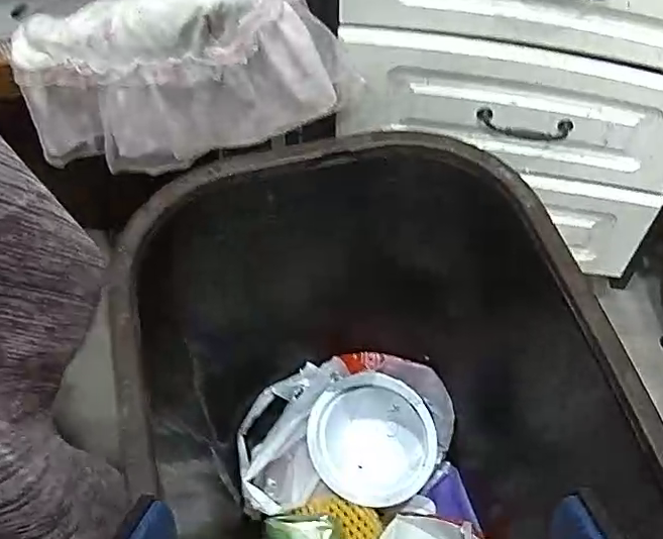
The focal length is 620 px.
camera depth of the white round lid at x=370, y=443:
38.4 cm
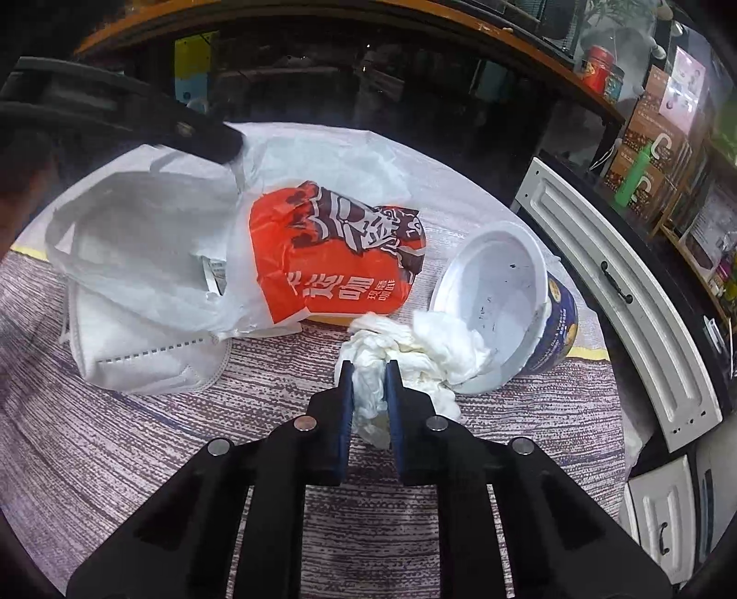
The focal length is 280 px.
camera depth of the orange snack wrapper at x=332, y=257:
13.0 cm
